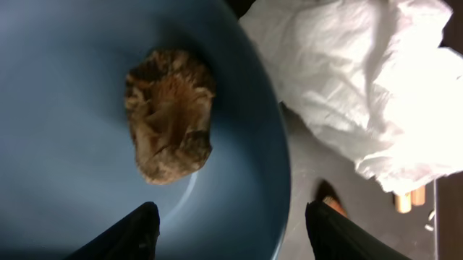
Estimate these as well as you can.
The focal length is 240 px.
vertical aim offset for the bowl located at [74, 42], gripper frame ... 6.1 cm up.
wrist-cam vertical offset from the gripper's centerline to the white tissue ... 4.8 cm up.
the bowl axial distance ahead of gripper ... 5.1 cm.
